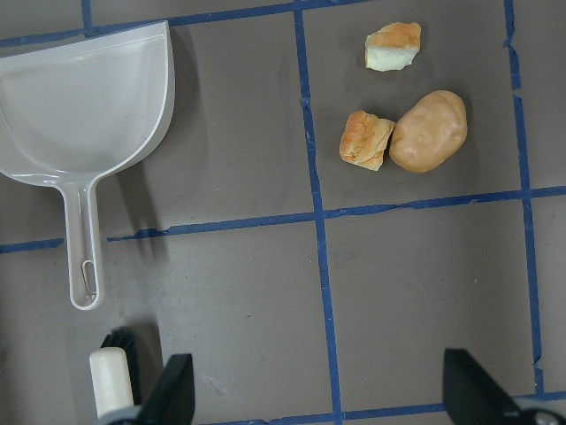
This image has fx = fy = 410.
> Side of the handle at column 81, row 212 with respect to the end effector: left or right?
Looks like left.
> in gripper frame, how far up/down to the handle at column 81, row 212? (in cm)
Go 2.9 cm up.
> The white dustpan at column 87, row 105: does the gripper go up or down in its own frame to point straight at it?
You'd move up.
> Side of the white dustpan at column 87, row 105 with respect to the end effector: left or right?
Looks like left.
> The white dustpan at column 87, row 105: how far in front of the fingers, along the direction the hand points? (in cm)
About 33.0 cm along the axis.
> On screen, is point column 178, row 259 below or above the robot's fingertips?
In the image, point column 178, row 259 is above the robot's fingertips.
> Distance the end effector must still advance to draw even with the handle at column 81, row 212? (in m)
About 0.256 m along the axis.
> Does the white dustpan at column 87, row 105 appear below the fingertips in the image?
No.
